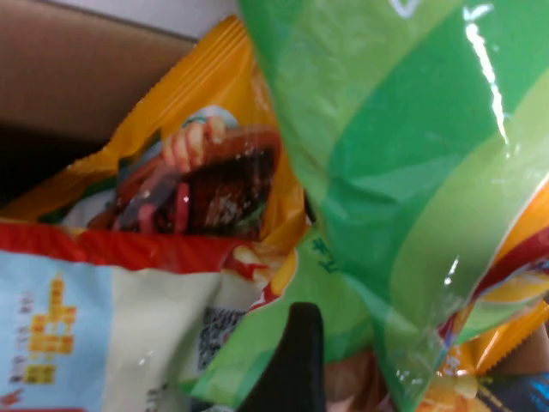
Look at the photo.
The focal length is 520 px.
- Estimate depth: pixel column 260, row 384. [centimeters] Round it.
- 8cm
- Estimate depth: pixel column 304, row 343. [centimeters] Round it.
- 9cm
- Estimate depth: pixel column 282, row 347. [centimeters] Round it.
- 9cm
- Estimate depth: pixel column 297, row 336. [centimeters] Round it.
- 9cm
